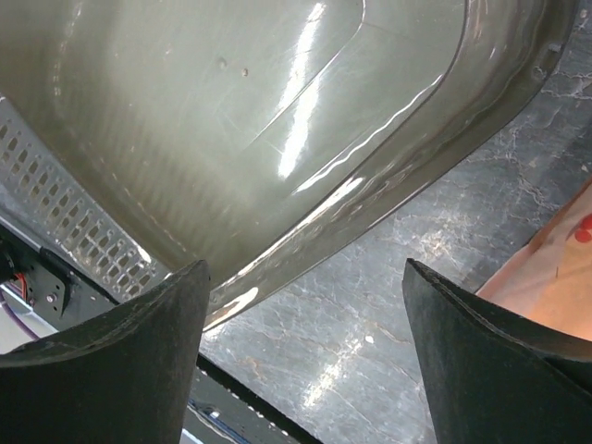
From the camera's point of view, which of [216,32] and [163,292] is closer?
[163,292]

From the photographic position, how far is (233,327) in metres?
0.39

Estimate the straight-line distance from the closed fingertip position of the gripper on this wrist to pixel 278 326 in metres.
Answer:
0.22

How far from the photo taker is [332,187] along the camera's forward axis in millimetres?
280

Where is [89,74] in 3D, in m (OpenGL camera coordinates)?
(-0.170, 0.122, -0.333)

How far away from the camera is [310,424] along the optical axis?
398 millimetres

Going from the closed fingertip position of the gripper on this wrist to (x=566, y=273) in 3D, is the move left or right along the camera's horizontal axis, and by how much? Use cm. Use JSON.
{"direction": "right", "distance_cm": 11.5}

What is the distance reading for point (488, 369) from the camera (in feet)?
0.25

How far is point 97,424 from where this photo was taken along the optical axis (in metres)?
0.07

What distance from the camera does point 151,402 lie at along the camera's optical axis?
0.10m

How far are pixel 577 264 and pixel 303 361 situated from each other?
0.834 ft

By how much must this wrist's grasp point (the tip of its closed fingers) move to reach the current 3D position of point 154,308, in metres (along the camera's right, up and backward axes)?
(-0.039, -0.003, 0.050)

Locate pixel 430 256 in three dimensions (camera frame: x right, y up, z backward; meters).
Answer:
(0.093, -0.024, -0.271)

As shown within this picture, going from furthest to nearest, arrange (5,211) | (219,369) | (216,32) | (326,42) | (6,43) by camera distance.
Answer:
(5,211)
(219,369)
(6,43)
(216,32)
(326,42)

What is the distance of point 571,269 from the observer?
0.17 meters

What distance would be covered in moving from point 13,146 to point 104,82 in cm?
8.4

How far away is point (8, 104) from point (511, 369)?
374 mm

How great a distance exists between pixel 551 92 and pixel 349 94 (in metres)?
0.11

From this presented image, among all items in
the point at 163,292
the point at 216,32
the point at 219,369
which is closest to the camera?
the point at 163,292

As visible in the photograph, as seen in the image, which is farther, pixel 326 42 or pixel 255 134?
pixel 255 134

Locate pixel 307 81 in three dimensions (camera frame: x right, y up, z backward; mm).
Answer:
(8, 91, -258)

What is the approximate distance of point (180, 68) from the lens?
0.29m

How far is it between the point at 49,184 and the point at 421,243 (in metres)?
0.28

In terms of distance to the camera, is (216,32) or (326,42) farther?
(216,32)

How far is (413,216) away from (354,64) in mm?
105

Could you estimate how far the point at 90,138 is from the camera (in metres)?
0.36

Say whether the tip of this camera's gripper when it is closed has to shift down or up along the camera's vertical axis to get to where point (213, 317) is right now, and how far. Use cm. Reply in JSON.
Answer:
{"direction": "down", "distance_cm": 4.4}
